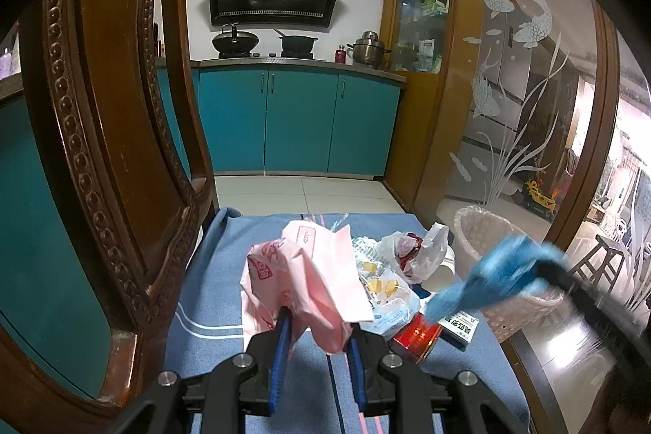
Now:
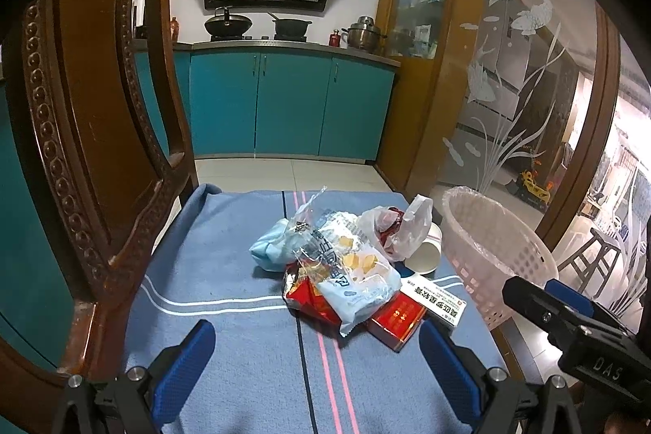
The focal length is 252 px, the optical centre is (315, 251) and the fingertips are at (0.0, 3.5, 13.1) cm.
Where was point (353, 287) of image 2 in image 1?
[378, 311]
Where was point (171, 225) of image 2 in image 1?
[196, 250]
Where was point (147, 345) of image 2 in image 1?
[181, 368]
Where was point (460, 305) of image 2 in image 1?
[473, 322]
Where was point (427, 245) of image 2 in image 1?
[443, 268]
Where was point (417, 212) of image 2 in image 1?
[435, 239]
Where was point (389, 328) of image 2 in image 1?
[410, 346]
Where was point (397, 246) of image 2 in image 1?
[415, 270]
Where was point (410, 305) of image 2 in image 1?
[428, 325]
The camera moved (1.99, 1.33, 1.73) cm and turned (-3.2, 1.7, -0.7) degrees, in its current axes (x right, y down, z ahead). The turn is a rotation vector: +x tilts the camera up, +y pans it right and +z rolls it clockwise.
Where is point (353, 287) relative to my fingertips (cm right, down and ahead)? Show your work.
Same point in image 1: (378, 311)
Lens distortion: too large to triangulate
Depth by eye ≈ 22.5 cm
Right of the camera = (x - centre x) × depth / focal length = (353 - 315) × 22.5 / 252 = 3.4 cm
Down from the camera = (y - centre y) × depth / focal length = (287 - 251) × 22.5 / 252 = 3.2 cm
Offset = (right, down, depth) - fingertips = (3.4, 3.2, 22.5) - (0.0, 3.5, 13.1) = (3.4, -0.3, 9.4) cm
Is that point where the fingertips would close? no
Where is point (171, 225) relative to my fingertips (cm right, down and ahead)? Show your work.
Same point in image 1: (196, 250)
Lens distortion: too large to triangulate
Depth by eye ≈ 28.7 cm
Right of the camera ≈ -18.8 cm
Down from the camera ≈ -3.4 cm
Offset = (right, down, depth) - fingertips = (-18.8, -3.4, 28.7) - (0.0, 3.5, 13.1) = (-18.8, -6.9, 15.6) cm
Is that point where the fingertips would close? no
